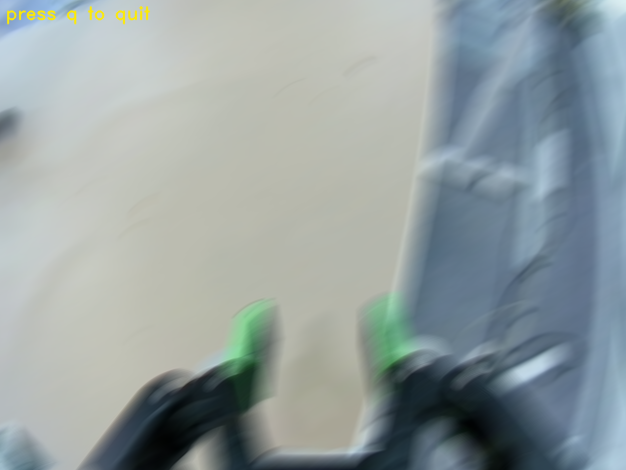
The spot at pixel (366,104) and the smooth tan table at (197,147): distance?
approx. 14.9 centimeters
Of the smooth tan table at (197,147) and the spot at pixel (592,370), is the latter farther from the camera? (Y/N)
Y
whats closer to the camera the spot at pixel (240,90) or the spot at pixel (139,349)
the spot at pixel (139,349)
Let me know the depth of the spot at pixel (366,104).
approx. 28.0 centimeters
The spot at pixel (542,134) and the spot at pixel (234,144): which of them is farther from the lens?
the spot at pixel (542,134)
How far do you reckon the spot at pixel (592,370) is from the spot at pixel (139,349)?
approx. 135.2 centimeters
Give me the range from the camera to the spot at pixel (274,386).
approx. 23.1 centimeters
